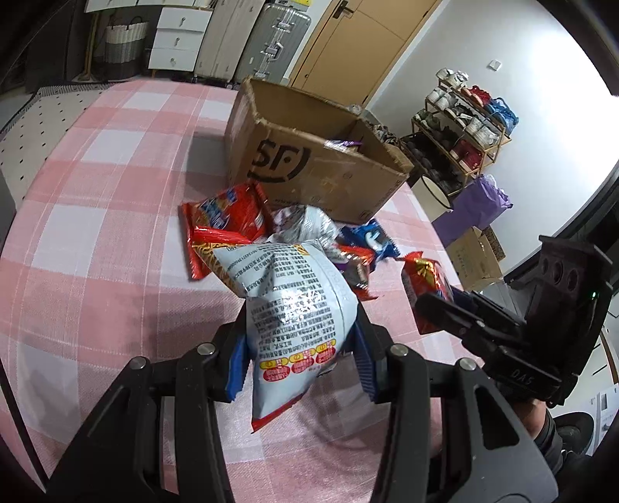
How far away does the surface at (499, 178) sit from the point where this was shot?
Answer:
Approx. 1599 mm
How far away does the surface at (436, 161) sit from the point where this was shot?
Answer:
Approx. 1945 mm
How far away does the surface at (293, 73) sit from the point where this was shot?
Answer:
Approx. 2273 mm
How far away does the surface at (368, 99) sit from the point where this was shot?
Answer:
Approx. 2847 mm
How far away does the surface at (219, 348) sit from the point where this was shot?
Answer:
Approx. 84 mm
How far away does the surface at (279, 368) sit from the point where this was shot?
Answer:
Approx. 86 mm
